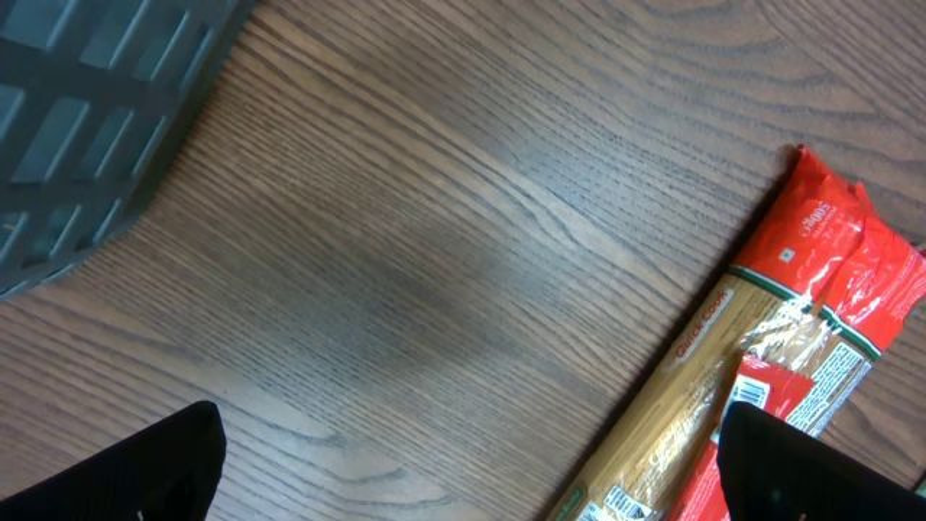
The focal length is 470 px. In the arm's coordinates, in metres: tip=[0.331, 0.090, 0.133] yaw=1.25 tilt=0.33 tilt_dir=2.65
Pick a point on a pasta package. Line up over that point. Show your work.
Pasta package: at (818, 291)
Spot straight below the gripper: (447, 291)
Offset right in the image: about 0.165 m
Offset up in the image: about 0.006 m
Image right, in the arm's axes = (cos(yaw), sin(yaw)) = (cos(1.25), sin(1.25)) = (0.315, 0.949)
Image up, in the arm's axes = (-sin(yaw), cos(yaw)) = (-0.949, 0.315)
Move = offset right * image right + offset up * image up = 0.165 * (0.315, 0.949) + 0.006 * (-0.949, 0.315) = (0.046, 0.158) m
Goal = tip + move = (0.331, 0.090) + (0.046, 0.158) = (0.377, 0.248) m
Length of the move = sqrt(0.046^2 + 0.158^2) = 0.165 m
Already lined up (within 0.02 m)? 0.165 >= 0.02, so no
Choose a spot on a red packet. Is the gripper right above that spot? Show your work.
Red packet: at (770, 385)
Spot straight below the gripper: (447, 291)
Offset right in the image: about 0.142 m
Offset up in the image: about -0.034 m
Image right, in the arm's axes = (cos(yaw), sin(yaw)) = (cos(1.25), sin(1.25)) = (0.315, 0.949)
Image up, in the arm's axes = (-sin(yaw), cos(yaw)) = (-0.949, 0.315)
Move = offset right * image right + offset up * image up = 0.142 * (0.315, 0.949) + (-0.034) * (-0.949, 0.315) = (0.077, 0.124) m
Goal = tip + move = (0.331, 0.090) + (0.077, 0.124) = (0.408, 0.214) m
Length of the move = sqrt(0.077^2 + 0.124^2) = 0.146 m
Lined up (within 0.02 m)? 0.146 >= 0.02, so no
